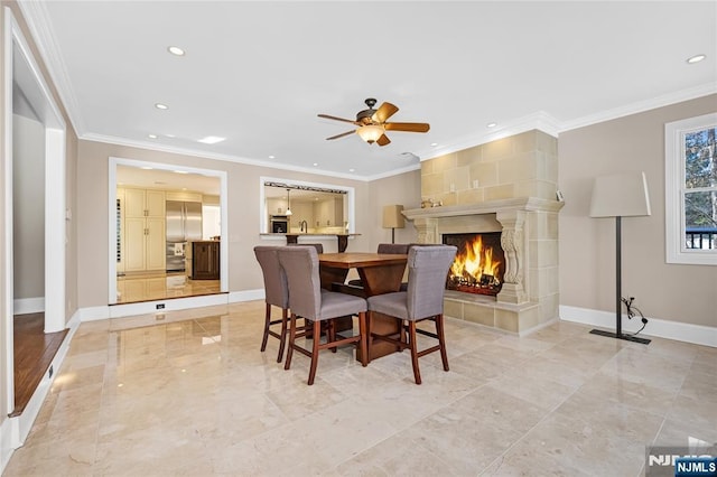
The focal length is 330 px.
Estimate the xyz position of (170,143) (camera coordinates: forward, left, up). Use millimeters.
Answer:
(4844, 2757, 1391)

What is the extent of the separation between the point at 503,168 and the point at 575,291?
1.77 metres

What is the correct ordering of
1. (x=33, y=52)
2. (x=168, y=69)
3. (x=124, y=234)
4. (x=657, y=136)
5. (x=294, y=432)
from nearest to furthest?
(x=294, y=432), (x=33, y=52), (x=168, y=69), (x=657, y=136), (x=124, y=234)

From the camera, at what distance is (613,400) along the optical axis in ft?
7.07

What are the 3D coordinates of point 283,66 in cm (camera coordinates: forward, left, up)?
(273, 62, 142)

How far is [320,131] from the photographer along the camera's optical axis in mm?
4309

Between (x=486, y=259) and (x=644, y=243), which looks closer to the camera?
(x=644, y=243)

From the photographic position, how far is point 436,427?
186 centimetres

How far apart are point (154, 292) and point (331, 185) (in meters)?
3.85

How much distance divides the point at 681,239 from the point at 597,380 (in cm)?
204

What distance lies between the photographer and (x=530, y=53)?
2.56m

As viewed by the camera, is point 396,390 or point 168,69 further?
point 168,69

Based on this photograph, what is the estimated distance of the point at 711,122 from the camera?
3.17m

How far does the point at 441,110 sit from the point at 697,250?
9.51 feet

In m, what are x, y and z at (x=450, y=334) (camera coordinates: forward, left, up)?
(3.70, -1.04, -1.07)

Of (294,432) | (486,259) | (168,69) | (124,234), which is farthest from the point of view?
(124,234)

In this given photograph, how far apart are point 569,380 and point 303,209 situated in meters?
7.98

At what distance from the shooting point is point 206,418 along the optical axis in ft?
6.46

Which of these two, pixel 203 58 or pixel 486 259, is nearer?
pixel 203 58

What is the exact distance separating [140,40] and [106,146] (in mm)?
2863

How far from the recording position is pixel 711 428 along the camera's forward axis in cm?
183

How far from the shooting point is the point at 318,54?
255cm

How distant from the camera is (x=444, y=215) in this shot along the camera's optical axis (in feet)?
15.2
